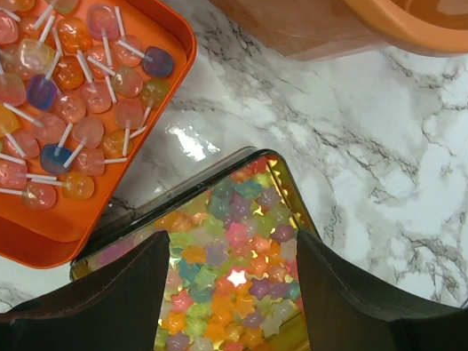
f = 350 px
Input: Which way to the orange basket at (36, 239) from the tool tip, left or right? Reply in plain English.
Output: To bring the tool in line with the orange basket at (36, 239), nudge it left.
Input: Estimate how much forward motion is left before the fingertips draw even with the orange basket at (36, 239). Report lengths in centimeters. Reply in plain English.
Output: Projected onto the approach axis, the distance from the fingertips to the orange basket at (36, 239) comes to 5.6 cm.
